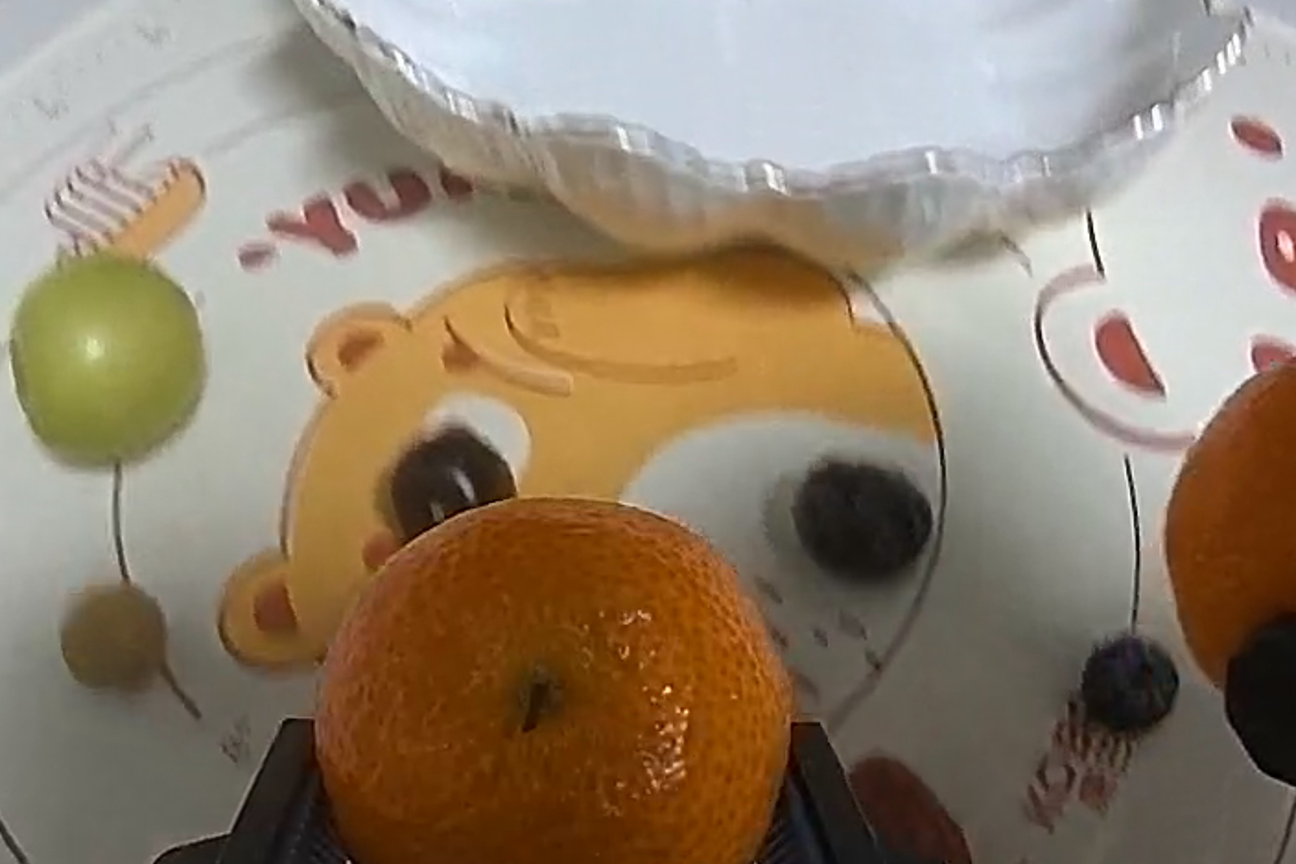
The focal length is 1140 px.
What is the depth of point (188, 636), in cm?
23.7
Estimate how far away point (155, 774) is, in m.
0.218
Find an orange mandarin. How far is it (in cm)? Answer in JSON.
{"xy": [552, 728], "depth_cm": 9.3}
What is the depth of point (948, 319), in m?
0.282
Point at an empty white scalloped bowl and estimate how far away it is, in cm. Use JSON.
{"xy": [756, 0], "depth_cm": 36.2}
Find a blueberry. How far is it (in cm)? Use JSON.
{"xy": [1131, 678], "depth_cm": 20.5}
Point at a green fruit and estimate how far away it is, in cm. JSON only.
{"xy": [107, 360], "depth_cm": 23.7}
